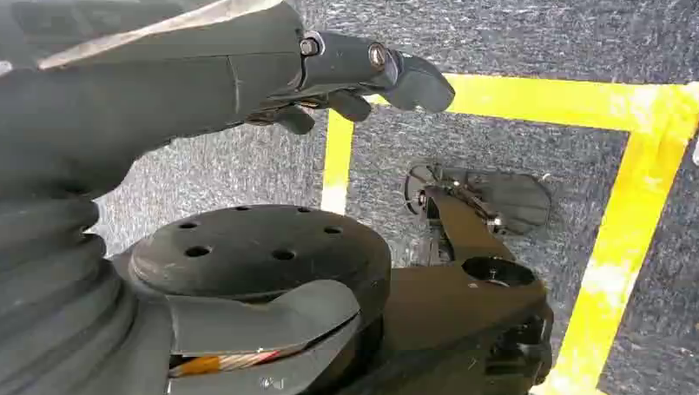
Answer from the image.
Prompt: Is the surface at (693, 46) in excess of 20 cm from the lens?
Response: yes

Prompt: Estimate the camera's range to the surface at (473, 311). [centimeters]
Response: 19.9

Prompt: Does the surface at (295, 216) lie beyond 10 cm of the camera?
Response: yes

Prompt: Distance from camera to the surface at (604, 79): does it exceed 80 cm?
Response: no

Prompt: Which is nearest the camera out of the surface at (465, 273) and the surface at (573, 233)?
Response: surface at (465, 273)

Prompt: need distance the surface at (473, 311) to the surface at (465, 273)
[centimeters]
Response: 5.0

